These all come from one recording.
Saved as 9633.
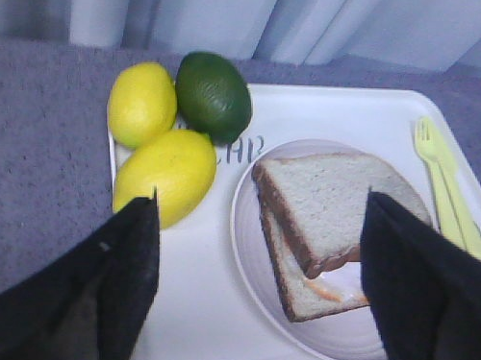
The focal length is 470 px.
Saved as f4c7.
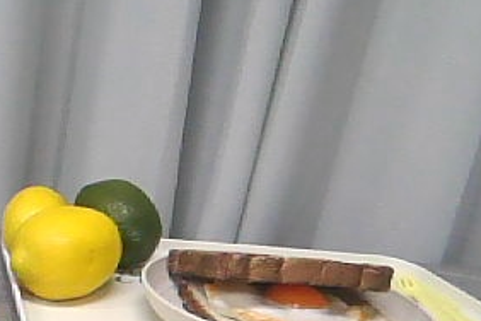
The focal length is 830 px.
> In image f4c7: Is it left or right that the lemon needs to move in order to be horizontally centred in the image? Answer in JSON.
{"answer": "right"}
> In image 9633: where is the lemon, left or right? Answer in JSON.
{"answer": "left"}
